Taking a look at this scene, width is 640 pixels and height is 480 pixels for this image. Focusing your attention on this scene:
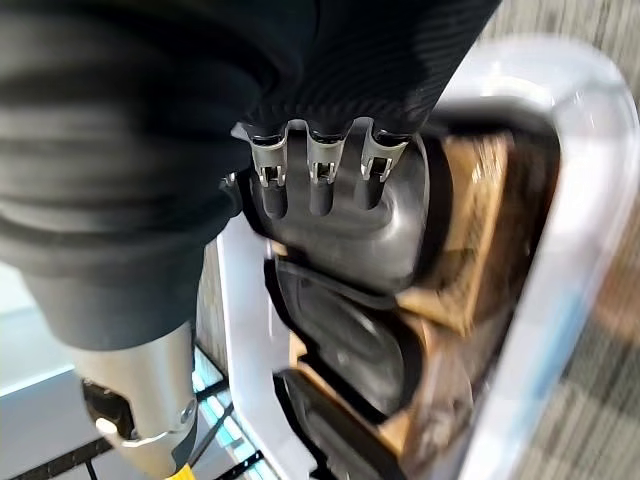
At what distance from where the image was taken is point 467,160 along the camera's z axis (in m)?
0.213

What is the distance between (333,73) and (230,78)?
0.031m

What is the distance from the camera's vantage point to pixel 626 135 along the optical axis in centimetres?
14.5

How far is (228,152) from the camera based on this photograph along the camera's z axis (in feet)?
0.193

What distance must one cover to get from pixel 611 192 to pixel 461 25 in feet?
0.486

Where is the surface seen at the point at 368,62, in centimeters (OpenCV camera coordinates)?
(1.4, -4.2, 7.0)

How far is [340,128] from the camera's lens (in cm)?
11.7

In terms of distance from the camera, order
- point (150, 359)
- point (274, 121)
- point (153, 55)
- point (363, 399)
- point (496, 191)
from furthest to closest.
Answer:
point (363, 399)
point (496, 191)
point (274, 121)
point (150, 359)
point (153, 55)

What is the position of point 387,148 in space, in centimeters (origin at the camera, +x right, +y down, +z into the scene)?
(3.3, -4.3, 12.7)

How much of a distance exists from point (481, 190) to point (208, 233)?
8.16 inches

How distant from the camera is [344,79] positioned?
74 mm

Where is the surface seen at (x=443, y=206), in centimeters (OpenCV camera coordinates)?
(10.1, -3.6, 23.1)

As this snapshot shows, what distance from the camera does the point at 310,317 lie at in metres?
0.409

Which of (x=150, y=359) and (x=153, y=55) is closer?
(x=153, y=55)

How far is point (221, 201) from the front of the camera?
63 millimetres

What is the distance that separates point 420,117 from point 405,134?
1.7 centimetres

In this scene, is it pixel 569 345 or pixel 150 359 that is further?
pixel 569 345

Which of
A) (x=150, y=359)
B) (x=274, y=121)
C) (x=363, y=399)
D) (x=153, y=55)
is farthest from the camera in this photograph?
(x=363, y=399)

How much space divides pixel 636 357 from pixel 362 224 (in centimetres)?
24.5

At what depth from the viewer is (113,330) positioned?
62 mm

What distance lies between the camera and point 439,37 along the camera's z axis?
65mm

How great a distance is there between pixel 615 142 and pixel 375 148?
0.383 ft

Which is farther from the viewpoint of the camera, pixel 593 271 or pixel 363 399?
pixel 363 399
